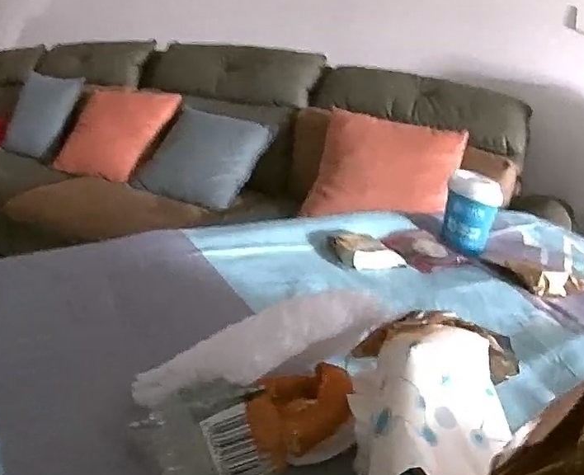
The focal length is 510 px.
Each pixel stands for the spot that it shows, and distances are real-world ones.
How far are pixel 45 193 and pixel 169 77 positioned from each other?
72.7cm

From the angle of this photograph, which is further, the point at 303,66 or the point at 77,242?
the point at 303,66

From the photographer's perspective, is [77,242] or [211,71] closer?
[77,242]

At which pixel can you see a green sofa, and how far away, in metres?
(246, 80), 1.789 metres

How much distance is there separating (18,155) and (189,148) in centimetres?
90.2

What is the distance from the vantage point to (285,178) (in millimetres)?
1694

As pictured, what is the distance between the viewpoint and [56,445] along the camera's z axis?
0.588 feet

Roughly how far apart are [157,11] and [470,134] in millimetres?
1537

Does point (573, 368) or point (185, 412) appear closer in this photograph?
point (185, 412)

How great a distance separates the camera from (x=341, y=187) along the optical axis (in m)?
1.437

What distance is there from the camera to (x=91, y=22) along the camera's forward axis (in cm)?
239.9

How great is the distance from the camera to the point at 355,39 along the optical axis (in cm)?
183.3

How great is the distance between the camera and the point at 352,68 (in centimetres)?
172.3

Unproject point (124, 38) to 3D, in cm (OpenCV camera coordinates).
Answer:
(-78.1, -103.4, 232.4)

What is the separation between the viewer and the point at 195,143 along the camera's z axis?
1.677 metres

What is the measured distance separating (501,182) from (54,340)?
54.92 inches

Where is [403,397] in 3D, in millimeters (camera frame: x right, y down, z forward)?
(41, 54, 171)

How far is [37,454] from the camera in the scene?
0.172m
